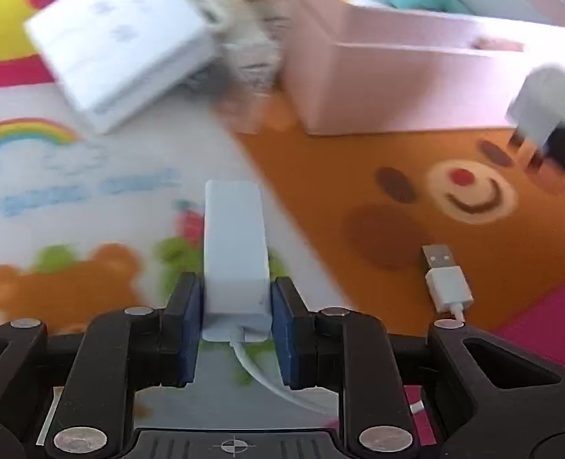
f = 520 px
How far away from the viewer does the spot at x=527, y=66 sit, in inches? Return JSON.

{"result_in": 10.2}

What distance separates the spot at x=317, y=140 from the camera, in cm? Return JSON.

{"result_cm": 24.6}

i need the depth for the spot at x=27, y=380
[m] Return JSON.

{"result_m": 0.078}

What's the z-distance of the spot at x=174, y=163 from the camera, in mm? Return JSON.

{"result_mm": 216}

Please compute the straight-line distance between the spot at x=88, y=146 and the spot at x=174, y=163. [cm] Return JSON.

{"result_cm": 3.8}

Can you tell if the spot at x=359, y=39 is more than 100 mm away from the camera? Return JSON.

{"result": true}

